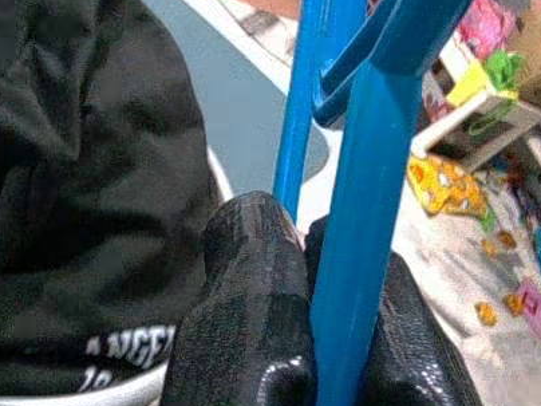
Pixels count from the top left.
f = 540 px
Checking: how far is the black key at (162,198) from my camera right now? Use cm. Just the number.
no black key in this image
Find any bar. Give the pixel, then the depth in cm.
(358,232), 6.1 centimeters
